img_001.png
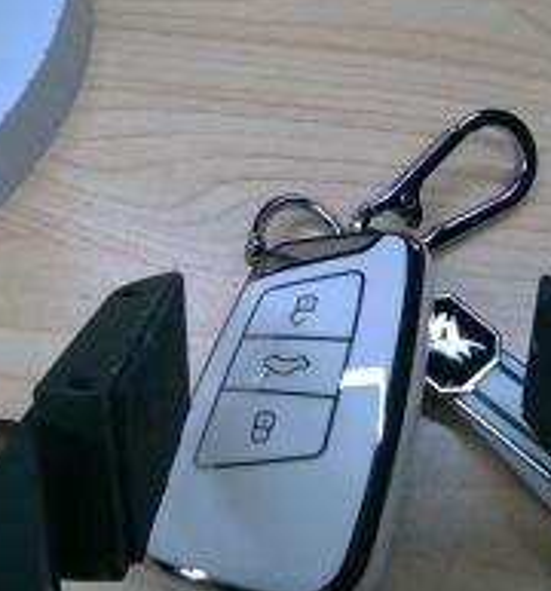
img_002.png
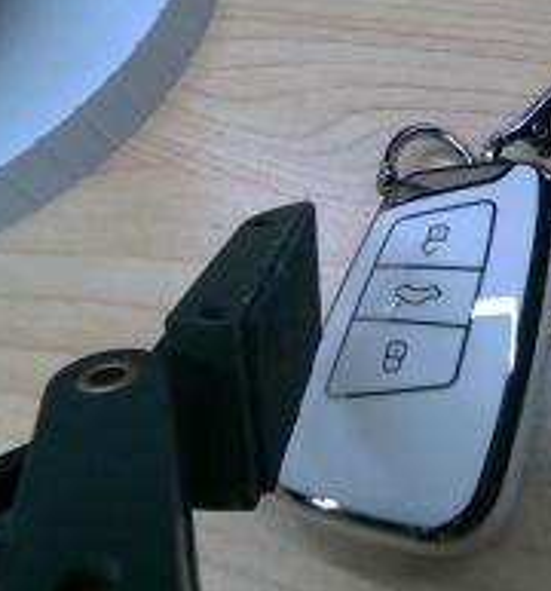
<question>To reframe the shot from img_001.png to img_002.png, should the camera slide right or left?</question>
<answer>left</answer>
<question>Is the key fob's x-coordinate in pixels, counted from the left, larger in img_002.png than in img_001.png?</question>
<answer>yes</answer>
